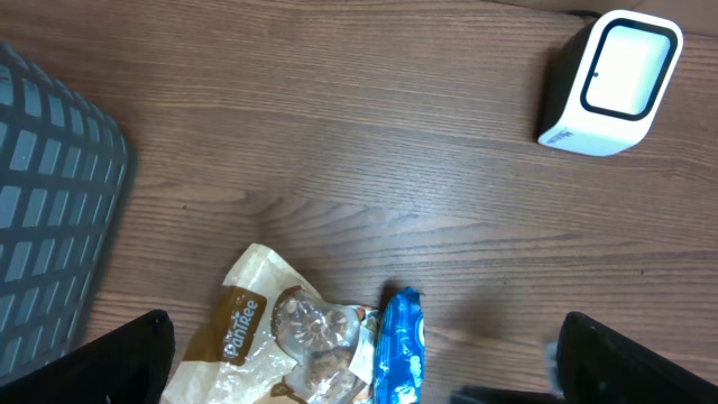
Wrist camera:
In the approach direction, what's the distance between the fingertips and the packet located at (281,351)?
~17.9 cm.

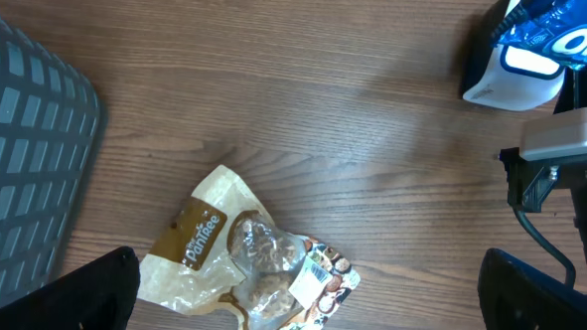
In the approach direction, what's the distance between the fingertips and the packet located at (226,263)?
~19.3 cm.

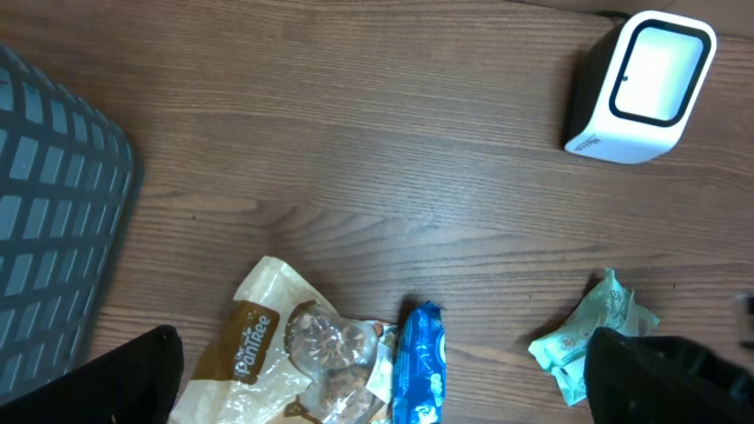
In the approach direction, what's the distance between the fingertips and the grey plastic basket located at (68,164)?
~18.6 cm.

